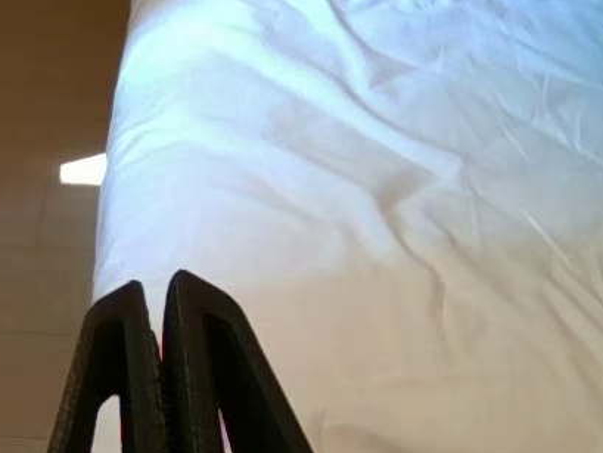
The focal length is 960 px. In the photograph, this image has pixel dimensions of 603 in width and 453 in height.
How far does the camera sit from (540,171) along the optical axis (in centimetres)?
73.0

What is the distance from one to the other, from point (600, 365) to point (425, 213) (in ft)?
0.49

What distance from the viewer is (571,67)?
0.87 meters

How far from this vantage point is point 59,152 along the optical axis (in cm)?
170.4

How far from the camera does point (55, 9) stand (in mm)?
2145

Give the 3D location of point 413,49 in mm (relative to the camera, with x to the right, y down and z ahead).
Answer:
(85, -144, 858)

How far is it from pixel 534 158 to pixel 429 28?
201 millimetres

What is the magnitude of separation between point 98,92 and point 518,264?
1394mm

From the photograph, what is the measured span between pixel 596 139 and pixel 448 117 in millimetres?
104

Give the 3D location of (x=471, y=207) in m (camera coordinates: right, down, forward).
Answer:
(0.106, -0.011, 0.680)

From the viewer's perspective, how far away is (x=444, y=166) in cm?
71.6

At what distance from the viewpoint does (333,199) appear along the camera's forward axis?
26.20 inches

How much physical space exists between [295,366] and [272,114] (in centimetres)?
26.0

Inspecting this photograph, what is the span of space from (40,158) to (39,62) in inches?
13.88

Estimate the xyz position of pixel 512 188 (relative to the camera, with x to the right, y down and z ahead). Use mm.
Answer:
(137, -23, 707)

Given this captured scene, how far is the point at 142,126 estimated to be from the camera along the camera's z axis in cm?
76.2

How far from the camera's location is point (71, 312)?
4.591ft

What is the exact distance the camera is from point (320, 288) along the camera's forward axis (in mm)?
597
